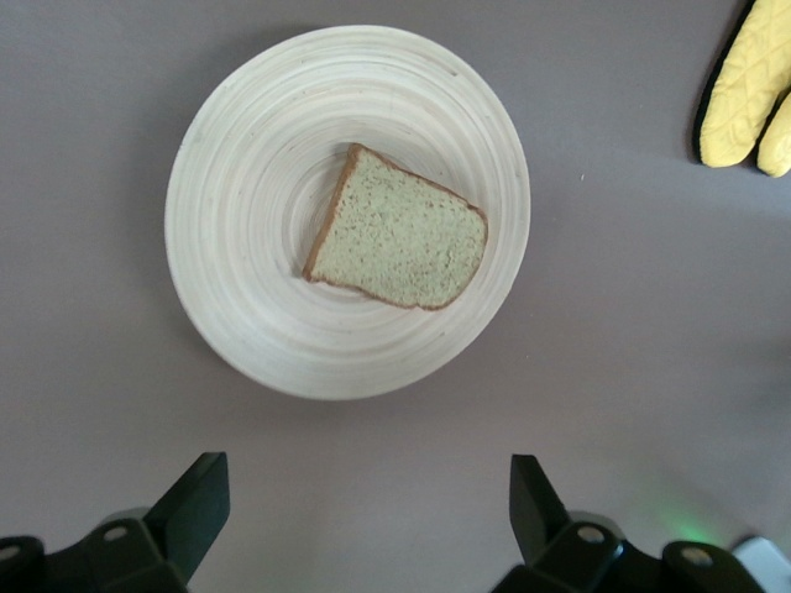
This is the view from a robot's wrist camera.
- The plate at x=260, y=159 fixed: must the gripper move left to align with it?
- Yep
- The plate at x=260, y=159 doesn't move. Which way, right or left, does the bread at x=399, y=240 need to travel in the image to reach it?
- Left
